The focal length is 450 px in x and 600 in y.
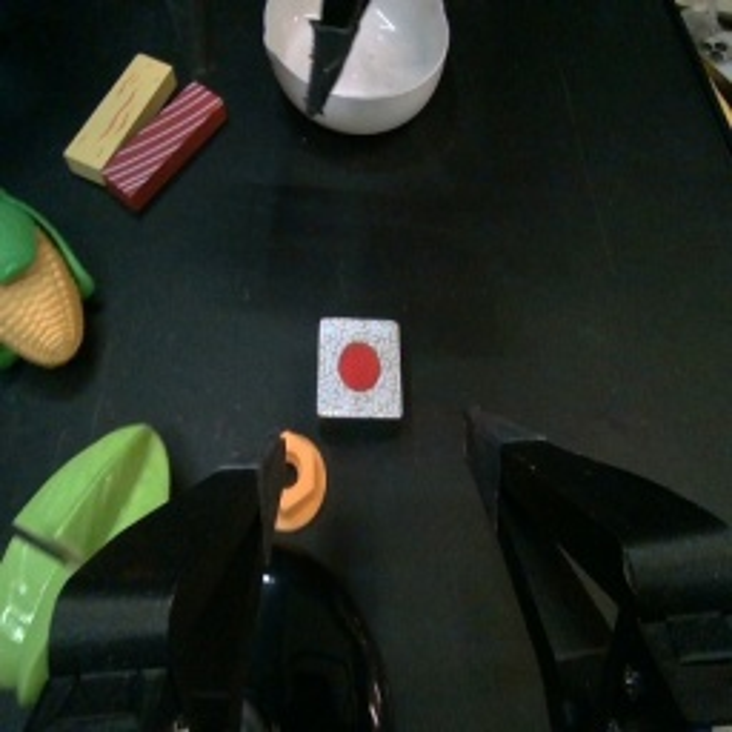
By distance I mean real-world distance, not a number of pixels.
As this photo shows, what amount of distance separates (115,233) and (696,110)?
370 mm

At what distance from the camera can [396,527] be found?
18.7 centimetres

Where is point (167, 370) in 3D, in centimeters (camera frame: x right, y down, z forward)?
(-9.0, 0.0, 20.2)

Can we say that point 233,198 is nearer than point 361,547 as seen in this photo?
No

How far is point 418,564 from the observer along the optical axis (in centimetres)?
18.2

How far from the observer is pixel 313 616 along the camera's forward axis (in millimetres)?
158

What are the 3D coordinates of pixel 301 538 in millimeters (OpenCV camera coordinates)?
(-27, 51, 181)

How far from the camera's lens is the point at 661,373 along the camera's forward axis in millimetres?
225

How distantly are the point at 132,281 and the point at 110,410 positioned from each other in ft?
0.167

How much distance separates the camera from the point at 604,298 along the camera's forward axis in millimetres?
239

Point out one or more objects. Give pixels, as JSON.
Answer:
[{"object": "orange ring", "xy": [298, 481]}]

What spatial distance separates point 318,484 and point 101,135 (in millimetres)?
180

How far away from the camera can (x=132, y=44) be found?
276mm

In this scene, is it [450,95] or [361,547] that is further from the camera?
[450,95]

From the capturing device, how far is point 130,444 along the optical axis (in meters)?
0.164

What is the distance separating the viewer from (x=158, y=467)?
16.7 centimetres

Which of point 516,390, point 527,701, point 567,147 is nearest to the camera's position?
point 527,701

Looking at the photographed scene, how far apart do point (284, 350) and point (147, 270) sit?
2.98 inches
